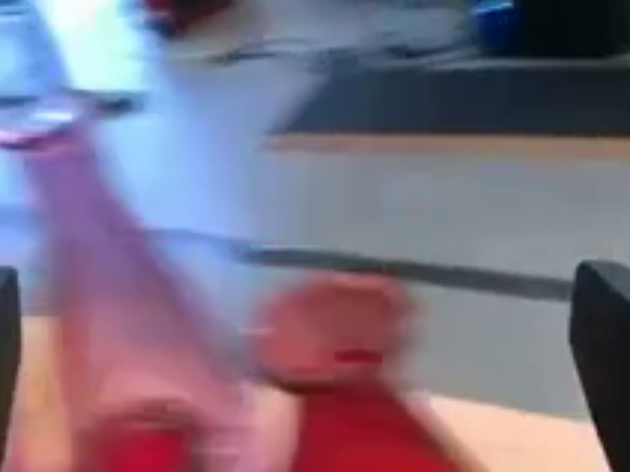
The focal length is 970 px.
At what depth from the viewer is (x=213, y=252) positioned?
2.387 metres

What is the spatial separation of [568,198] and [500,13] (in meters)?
0.843

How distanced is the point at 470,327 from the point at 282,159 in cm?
93.6

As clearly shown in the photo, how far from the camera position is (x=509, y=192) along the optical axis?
234.6 cm

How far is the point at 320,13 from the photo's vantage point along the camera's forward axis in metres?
3.630

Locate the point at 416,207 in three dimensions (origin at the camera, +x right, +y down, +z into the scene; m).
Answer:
(0.238, -0.073, 2.374)

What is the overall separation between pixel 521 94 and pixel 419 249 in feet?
2.485

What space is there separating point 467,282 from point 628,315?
2011 mm

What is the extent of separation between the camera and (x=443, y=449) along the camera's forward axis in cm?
24.8

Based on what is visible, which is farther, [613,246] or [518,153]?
[518,153]

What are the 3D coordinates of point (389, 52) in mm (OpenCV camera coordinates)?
(241, -607, 3187)

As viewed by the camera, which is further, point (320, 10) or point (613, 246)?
point (320, 10)

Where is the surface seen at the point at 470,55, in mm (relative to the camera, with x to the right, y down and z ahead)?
(475, -563, 3024)

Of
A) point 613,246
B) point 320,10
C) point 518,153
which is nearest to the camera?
point 613,246

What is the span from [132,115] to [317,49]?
68.2 cm

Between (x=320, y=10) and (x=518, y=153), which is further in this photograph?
(x=320, y=10)

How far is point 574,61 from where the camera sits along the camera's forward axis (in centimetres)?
285.6

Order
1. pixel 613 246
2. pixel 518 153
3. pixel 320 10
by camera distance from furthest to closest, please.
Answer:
pixel 320 10 > pixel 518 153 > pixel 613 246

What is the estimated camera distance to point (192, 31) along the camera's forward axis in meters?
3.777

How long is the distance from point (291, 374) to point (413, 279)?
191.2 cm

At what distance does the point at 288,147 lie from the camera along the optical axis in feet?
9.073

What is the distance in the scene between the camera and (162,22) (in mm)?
3918

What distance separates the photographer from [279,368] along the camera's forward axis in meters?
0.237
